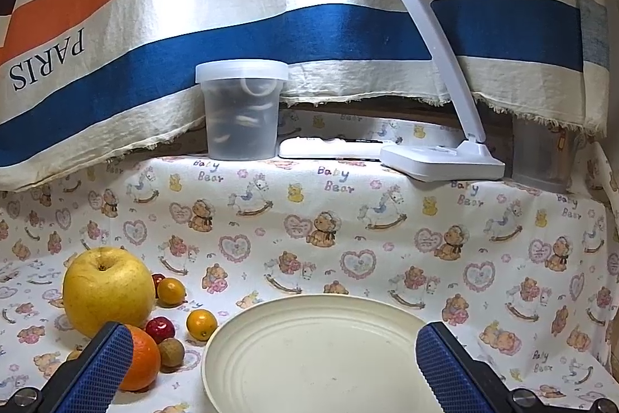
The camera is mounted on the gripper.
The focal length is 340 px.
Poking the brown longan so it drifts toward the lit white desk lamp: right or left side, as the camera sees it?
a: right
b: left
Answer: b
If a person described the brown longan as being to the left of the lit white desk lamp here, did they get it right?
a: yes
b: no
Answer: a
